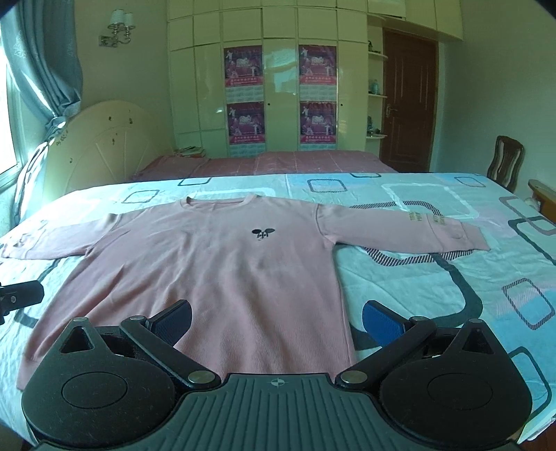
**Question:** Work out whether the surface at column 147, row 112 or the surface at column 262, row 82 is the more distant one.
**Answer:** The surface at column 262, row 82.

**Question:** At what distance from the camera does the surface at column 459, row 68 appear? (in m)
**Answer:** 2.10 m.

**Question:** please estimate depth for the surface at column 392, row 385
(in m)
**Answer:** 0.05 m.

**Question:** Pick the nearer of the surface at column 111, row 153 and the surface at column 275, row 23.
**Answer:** The surface at column 111, row 153.

